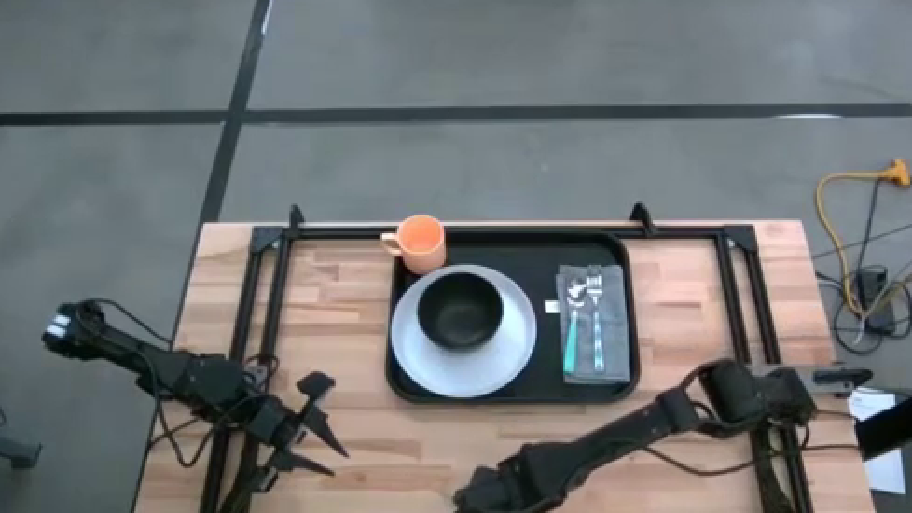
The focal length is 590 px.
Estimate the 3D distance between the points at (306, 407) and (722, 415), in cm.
56.2
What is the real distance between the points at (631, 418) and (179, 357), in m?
0.635
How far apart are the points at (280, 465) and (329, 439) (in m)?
0.072
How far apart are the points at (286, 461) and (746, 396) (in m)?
0.605
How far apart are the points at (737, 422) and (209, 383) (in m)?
0.658
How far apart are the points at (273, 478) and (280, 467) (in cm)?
6.2
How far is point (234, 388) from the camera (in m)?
0.771
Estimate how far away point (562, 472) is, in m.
0.730
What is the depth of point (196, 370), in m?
0.776
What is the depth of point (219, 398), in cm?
76.4
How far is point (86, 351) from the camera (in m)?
0.910
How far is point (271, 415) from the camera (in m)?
0.780
